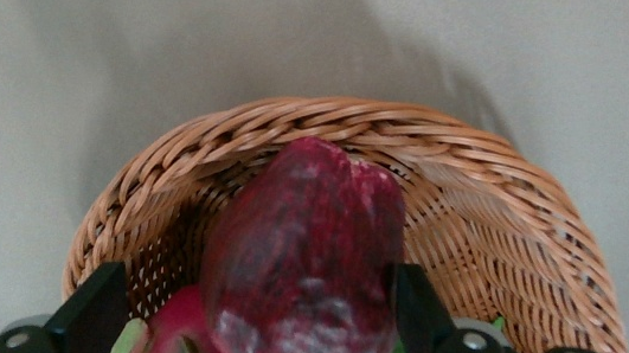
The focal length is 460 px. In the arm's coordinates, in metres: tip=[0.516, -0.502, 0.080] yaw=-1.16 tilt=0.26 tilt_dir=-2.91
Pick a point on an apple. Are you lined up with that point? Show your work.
Apple: pixel (303, 283)
Spot straight below the gripper: (261, 290)
Error right in the image ~ 0.016 m
Error up in the image ~ 0.018 m
Image right, in the arm's axes = (cos(yaw), sin(yaw)) = (cos(-1.16), sin(-1.16)) = (0.399, -0.917)
Image up, in the arm's axes = (-sin(yaw), cos(yaw)) = (0.917, 0.399)
Move = error right * image right + error up * image up = 0.016 * (0.399, -0.917) + 0.018 * (0.917, 0.399) = (0.023, -0.007) m
Goal = tip + move = (0.516, -0.502) + (0.023, -0.007) = (0.539, -0.509) m
Length of the move = sqrt(0.023**2 + (-0.007)**2) = 0.024 m
Lined up (within 0.02 m)? 0.024 >= 0.02, so no
